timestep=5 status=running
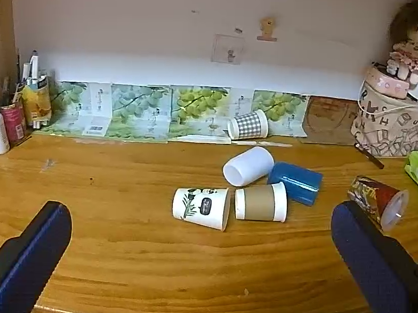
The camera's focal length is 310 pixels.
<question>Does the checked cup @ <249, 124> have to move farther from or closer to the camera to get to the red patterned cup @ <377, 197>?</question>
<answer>Closer.</answer>
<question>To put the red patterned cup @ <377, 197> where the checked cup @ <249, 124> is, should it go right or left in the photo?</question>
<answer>Left.</answer>
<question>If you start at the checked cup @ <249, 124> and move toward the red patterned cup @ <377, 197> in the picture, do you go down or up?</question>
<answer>Down.</answer>
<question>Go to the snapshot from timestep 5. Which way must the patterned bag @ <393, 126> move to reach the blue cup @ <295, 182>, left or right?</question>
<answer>Left.</answer>
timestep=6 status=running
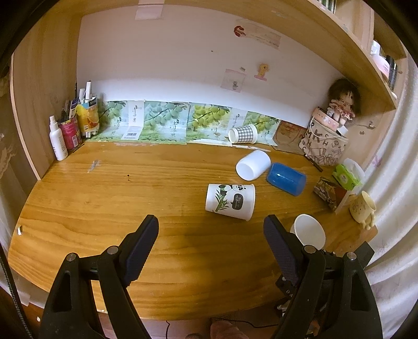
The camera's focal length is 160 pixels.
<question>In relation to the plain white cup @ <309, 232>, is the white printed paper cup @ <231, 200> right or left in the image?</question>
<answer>Left.</answer>
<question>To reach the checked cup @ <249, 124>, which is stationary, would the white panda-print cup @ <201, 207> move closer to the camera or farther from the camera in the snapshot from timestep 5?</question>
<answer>Farther.</answer>
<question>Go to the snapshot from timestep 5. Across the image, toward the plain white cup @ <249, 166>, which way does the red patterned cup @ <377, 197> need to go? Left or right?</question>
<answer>Left.</answer>
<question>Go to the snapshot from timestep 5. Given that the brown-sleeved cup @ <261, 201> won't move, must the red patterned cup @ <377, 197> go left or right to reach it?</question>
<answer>Left.</answer>
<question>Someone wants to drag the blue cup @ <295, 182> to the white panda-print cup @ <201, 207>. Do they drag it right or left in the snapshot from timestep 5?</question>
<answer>Left.</answer>
